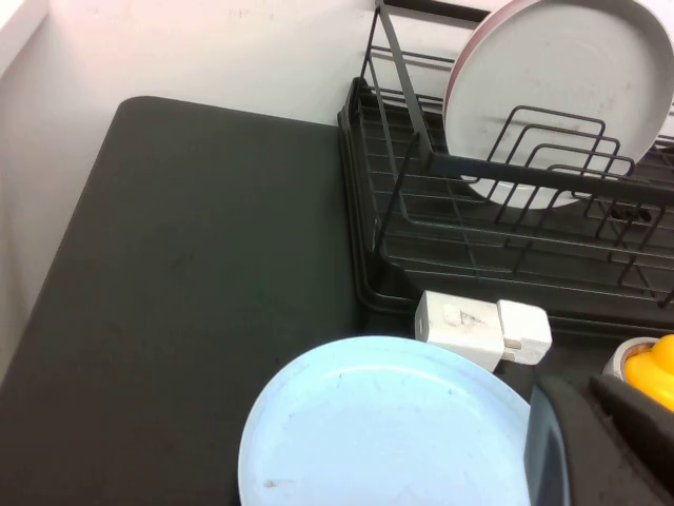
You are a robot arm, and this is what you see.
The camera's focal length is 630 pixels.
what's the real distance the rack seen at (548, 174) to pixel (90, 456)
Tell me briefly.
Answer:
Straight-line distance, the rack seen at (548, 174) to pixel (90, 456): 0.314m.
distance camera pixel (90, 456)
Use a full sentence.
Answer:
The camera's distance to pixel (90, 456) comes out to 0.341m.
Does pixel (63, 470) or the rack seen at (548, 174) sit farther from the camera? Use a full sentence.
Answer:
Comparing pixel (63, 470) with the rack seen at (548, 174), the object at greater depth is the rack seen at (548, 174).
Find which of pixel (280, 101) and pixel (410, 285) lies farther from the camera. Use a full sentence.
Answer:
Between pixel (280, 101) and pixel (410, 285), the object deeper in the scene is pixel (280, 101).
Tell me the distance between pixel (280, 101) and pixel (343, 400). Use a full sentence.
Answer:
A string stretched from pixel (280, 101) to pixel (343, 400) would measure 0.423m.
Estimate depth: pixel (555, 330). Use a full sentence.
Answer:
From the viewpoint of this photo, pixel (555, 330) is 0.488m away.
Give me the depth of pixel (663, 246). Use a full sentence.
Answer:
In this image, the depth of pixel (663, 246) is roughly 0.588m.
